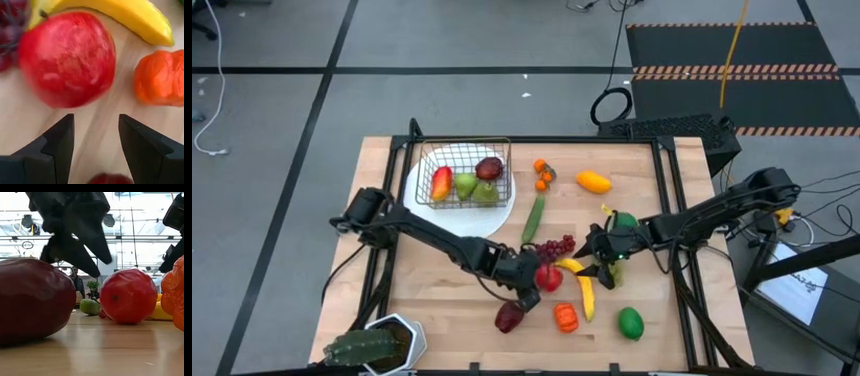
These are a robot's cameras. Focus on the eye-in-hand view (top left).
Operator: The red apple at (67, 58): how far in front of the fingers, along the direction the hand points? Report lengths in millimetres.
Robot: 11
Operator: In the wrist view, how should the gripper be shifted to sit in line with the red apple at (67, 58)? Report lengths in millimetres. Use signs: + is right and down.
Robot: [-19, -40]
